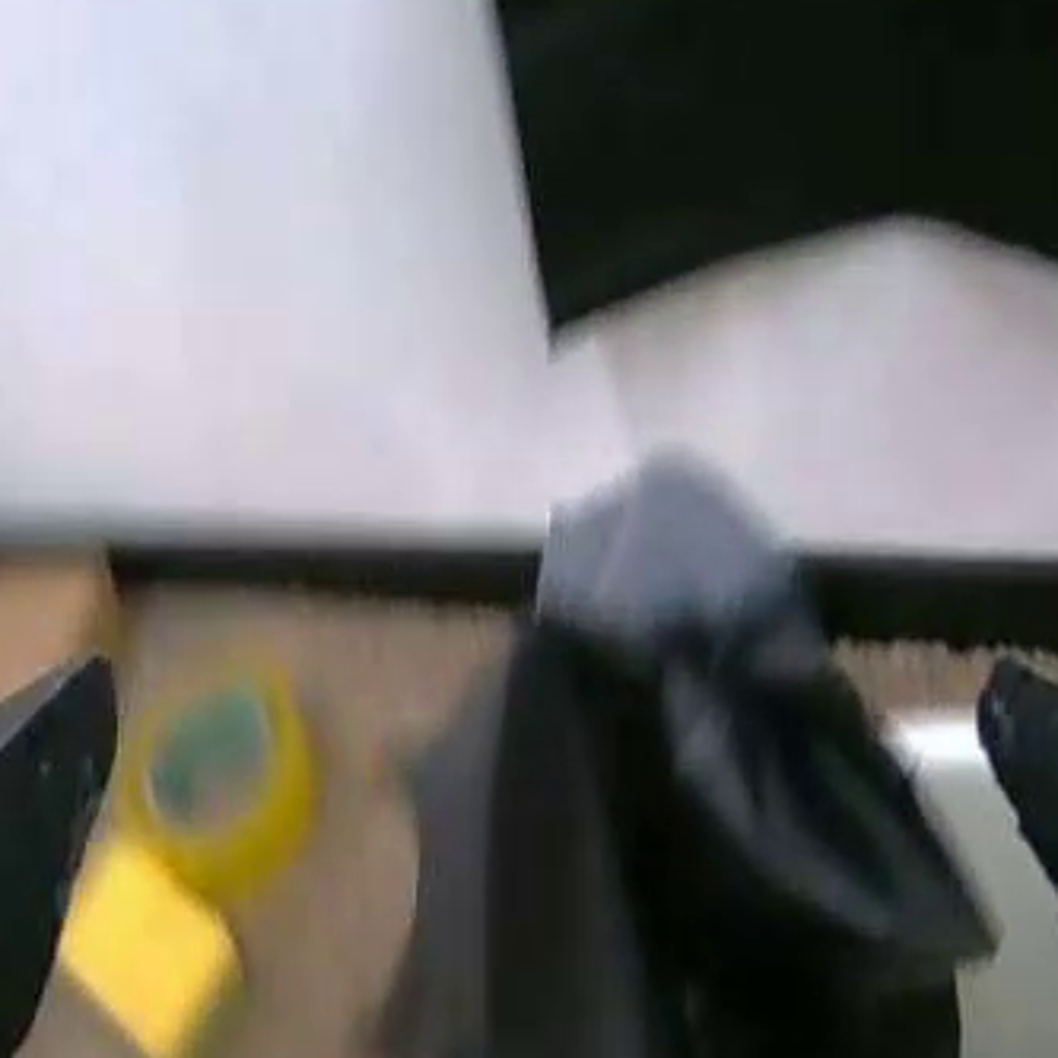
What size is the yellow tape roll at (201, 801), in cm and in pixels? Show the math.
True size ≈ 11.2 cm
Edge pixels: (137, 834), (310, 747)
Size in pixels = √((310 - 137)² + (834 - 747)²) = 194 px
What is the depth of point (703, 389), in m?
0.546
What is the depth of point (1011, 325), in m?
0.474
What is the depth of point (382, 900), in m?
0.602
